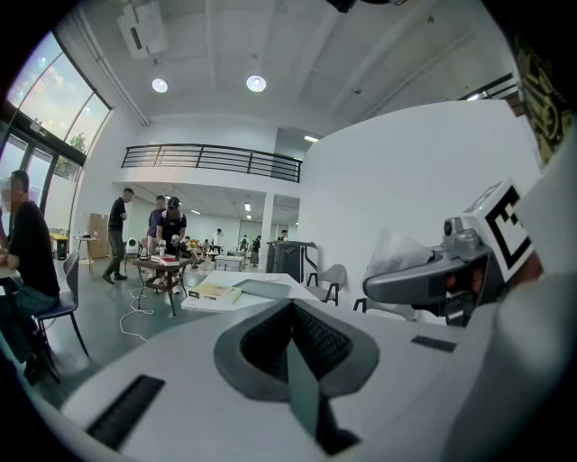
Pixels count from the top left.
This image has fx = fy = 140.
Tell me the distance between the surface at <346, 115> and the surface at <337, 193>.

13.2 ft

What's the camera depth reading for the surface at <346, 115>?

12.2 ft

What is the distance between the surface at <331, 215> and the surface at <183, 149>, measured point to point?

15.3 ft

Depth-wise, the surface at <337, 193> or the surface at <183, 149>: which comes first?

the surface at <337, 193>

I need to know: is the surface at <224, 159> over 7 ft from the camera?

yep

